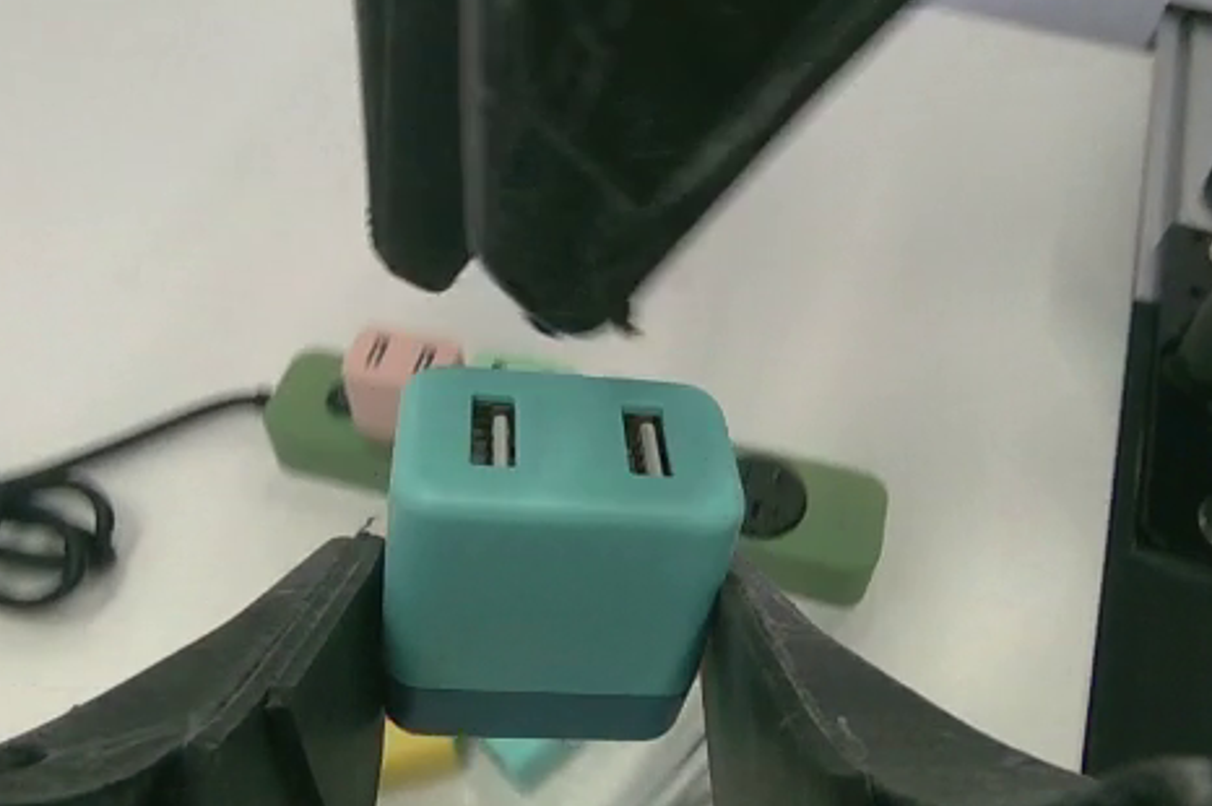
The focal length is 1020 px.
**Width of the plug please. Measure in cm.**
3.8 centimetres

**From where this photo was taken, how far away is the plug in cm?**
11.1 centimetres

